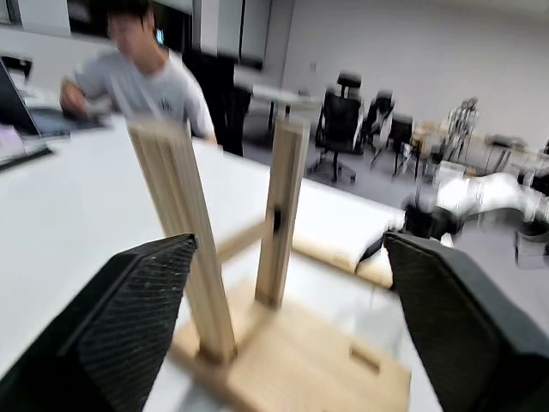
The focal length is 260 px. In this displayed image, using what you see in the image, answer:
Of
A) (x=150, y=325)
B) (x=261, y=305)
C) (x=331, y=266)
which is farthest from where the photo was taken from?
(x=331, y=266)

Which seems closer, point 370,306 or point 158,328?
point 158,328

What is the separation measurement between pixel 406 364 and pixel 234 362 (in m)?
0.22

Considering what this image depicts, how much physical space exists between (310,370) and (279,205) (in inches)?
6.98

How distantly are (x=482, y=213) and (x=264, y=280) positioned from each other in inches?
12.54

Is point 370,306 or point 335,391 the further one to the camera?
point 370,306

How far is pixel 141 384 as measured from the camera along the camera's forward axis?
0.06m

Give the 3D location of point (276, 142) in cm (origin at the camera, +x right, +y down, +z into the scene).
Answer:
(-0.6, -8.7, 27.9)

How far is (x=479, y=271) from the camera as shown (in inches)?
2.39

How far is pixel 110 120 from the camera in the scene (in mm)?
897

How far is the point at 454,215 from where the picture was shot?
14.10 inches

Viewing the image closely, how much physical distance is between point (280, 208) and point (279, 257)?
60mm

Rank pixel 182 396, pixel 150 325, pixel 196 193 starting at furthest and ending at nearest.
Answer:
pixel 182 396, pixel 196 193, pixel 150 325

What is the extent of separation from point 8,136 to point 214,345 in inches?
27.18

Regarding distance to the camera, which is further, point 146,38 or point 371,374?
point 146,38

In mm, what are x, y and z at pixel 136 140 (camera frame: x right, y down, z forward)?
(-85, -48, 152)

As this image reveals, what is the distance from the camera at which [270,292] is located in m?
0.33

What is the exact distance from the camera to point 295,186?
28.5 centimetres

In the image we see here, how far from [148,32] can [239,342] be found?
4.013 feet

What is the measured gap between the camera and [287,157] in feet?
0.91

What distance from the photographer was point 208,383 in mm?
254

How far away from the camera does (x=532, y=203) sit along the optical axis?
14.43 inches

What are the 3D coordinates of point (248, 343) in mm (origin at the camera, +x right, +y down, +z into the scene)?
(-37, 131, 282)
